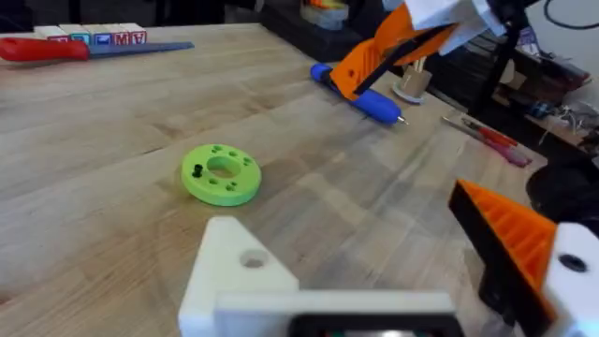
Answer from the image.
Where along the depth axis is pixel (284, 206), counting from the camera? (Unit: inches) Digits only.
15.6
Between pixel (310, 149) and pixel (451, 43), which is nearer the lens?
pixel (451, 43)
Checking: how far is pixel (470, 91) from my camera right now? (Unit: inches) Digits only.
61.4
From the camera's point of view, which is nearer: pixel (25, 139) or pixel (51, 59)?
pixel (25, 139)
